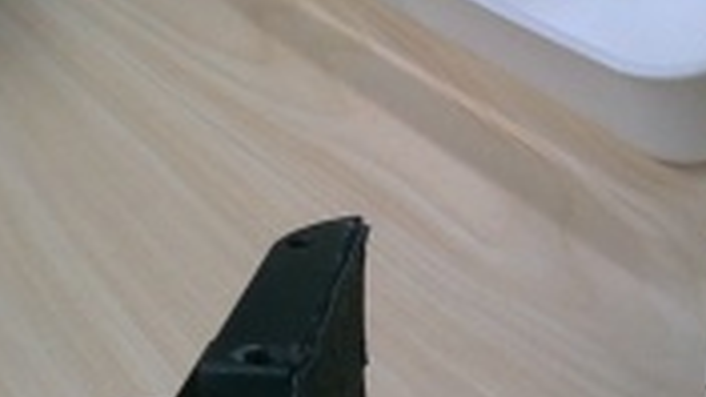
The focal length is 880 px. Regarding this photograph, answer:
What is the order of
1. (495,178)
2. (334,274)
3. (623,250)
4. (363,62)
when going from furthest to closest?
(363,62), (495,178), (623,250), (334,274)

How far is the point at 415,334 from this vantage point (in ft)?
0.746

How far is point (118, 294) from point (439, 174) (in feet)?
0.350

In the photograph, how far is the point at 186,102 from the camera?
307 mm

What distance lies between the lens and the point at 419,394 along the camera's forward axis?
219 mm

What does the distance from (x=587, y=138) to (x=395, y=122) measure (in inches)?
2.36

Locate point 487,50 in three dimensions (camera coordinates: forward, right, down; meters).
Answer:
(0.232, 0.036, -0.040)

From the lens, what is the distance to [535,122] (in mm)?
244

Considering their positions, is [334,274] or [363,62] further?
[363,62]

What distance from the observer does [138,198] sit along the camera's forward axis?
294mm

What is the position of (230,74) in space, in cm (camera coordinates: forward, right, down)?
(30.4, -4.0, -4.2)

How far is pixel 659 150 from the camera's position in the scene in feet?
0.684

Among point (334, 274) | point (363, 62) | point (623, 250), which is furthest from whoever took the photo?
point (363, 62)

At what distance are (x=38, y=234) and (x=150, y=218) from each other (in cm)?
4.5

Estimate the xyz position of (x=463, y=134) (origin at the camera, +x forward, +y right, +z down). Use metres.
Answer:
(0.252, 0.032, -0.019)

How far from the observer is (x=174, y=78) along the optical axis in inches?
12.43

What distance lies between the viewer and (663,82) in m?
0.173

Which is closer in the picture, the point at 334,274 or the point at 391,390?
the point at 334,274

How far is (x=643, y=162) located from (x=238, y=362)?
174 millimetres

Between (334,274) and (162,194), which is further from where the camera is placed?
(162,194)

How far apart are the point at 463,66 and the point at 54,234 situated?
14.7cm

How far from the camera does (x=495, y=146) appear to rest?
0.804 feet

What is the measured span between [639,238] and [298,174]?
4.19 inches
